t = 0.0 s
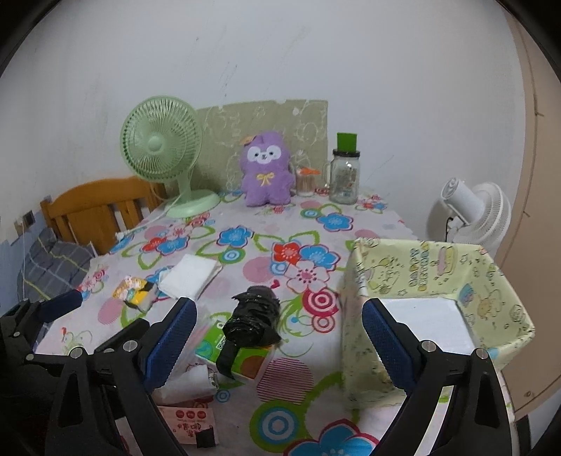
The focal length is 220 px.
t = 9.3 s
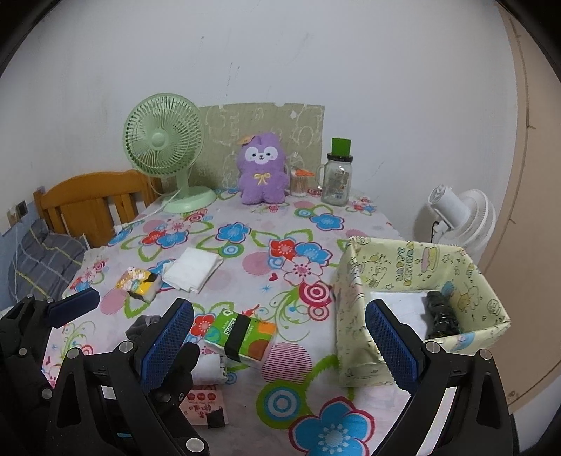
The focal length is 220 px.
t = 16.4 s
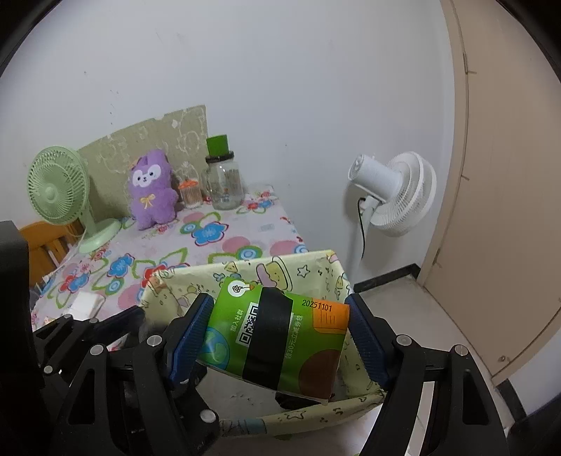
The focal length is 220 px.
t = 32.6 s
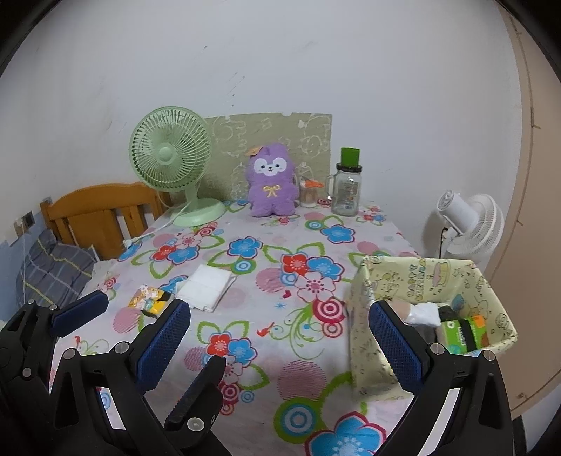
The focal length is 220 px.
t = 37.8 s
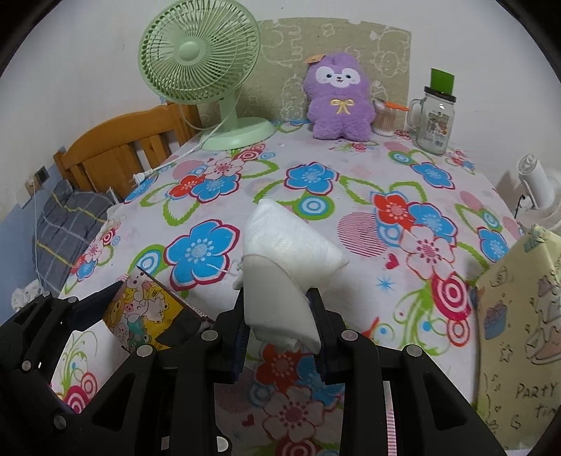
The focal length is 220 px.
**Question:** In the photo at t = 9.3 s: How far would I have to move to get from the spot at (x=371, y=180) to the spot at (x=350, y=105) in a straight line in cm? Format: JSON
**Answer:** {"value_cm": 27.6}

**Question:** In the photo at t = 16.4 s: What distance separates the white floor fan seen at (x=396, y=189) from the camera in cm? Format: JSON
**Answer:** {"value_cm": 57.1}

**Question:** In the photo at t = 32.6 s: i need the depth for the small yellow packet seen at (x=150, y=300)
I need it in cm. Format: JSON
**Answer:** {"value_cm": 29.2}

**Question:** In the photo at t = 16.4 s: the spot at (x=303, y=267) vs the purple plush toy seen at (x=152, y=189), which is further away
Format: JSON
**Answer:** {"value": "purple plush toy seen at (x=152, y=189)"}

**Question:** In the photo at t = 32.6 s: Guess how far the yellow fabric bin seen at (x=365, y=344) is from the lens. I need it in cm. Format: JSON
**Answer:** {"value_cm": 18.2}

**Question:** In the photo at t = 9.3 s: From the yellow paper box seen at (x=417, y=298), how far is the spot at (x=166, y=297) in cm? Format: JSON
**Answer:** {"value_cm": 39.3}

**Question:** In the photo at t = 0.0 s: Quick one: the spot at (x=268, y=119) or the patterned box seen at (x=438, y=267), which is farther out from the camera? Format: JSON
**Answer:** {"value": "spot at (x=268, y=119)"}

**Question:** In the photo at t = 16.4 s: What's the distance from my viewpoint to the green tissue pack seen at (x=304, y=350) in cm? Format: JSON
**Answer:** {"value_cm": 9.3}

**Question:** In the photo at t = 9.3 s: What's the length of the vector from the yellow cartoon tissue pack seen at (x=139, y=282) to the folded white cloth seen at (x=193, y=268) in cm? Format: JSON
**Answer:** {"value_cm": 9.5}

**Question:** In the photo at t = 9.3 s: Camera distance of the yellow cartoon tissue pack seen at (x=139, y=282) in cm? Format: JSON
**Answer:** {"value_cm": 28.2}

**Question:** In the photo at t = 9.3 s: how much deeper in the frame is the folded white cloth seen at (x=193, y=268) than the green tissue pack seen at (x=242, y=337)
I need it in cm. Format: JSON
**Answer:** {"value_cm": 10.3}

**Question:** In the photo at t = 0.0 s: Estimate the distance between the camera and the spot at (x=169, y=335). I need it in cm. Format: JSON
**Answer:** {"value_cm": 7.8}

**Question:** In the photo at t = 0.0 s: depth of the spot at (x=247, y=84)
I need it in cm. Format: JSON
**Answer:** {"value_cm": 51.7}

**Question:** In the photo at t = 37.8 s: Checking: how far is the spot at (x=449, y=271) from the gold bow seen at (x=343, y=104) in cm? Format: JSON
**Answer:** {"value_cm": 34.1}

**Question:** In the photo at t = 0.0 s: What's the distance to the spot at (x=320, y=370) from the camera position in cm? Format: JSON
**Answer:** {"value_cm": 19.7}

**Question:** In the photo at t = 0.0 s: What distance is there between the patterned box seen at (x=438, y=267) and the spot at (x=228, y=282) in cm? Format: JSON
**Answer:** {"value_cm": 30.2}

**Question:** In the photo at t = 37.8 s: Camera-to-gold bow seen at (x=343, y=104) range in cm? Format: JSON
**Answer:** {"value_cm": 33.9}

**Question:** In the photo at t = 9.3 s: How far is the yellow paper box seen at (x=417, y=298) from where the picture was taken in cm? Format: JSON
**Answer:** {"value_cm": 27.8}

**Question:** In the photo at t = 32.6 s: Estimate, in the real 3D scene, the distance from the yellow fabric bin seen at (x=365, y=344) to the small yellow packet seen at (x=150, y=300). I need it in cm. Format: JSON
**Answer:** {"value_cm": 31.0}

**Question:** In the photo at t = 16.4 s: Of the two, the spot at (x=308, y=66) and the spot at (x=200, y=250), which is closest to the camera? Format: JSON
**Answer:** {"value": "spot at (x=200, y=250)"}

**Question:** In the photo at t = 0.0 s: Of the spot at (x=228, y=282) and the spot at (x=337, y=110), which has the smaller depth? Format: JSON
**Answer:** {"value": "spot at (x=228, y=282)"}

